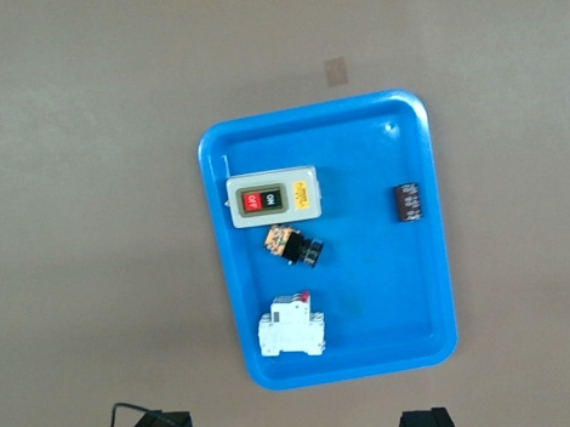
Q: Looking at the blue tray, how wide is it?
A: ~26.4 cm
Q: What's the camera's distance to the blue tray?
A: ~59.7 cm
